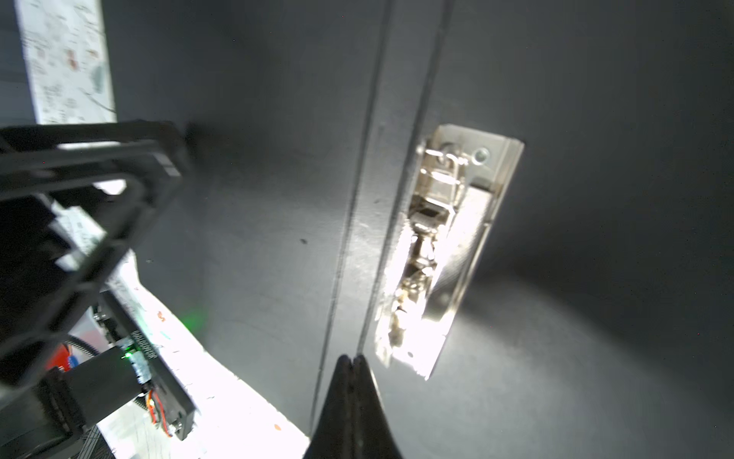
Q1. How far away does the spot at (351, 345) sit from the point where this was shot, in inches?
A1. 5.5

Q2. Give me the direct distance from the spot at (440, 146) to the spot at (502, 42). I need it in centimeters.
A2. 3.3

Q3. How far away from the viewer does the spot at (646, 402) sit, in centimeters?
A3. 8.1

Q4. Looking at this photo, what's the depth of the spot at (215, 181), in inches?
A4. 6.5

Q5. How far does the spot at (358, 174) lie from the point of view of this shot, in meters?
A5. 0.113

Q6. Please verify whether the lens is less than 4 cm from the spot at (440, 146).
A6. nope

